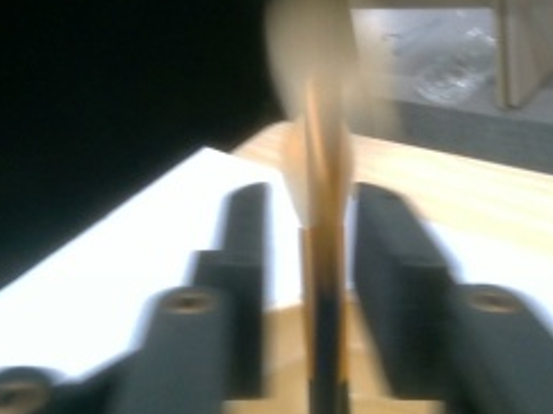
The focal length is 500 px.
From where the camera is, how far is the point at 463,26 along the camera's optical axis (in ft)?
6.625

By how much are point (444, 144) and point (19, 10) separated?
1295mm

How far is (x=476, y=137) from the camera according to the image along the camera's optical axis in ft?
4.902

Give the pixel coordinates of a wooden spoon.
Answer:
[324, 217]

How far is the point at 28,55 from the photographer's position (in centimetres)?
46.7

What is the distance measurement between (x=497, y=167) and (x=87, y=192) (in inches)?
16.14

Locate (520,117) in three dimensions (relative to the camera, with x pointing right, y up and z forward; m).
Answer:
(0.728, 0.270, 1.485)

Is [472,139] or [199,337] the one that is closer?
[199,337]

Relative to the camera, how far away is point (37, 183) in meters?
0.490

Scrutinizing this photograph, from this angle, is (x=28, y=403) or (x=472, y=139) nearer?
(x=28, y=403)

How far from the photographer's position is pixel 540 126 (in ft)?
4.660

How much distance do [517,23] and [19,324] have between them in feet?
4.802

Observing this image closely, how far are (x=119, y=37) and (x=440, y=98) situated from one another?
134.9 cm

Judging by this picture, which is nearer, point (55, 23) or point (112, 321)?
point (112, 321)

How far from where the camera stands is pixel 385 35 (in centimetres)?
225.9

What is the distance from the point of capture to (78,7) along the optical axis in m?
0.508

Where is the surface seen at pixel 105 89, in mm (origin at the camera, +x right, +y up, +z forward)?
(-193, 133, 551)

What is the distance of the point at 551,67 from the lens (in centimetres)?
155.7
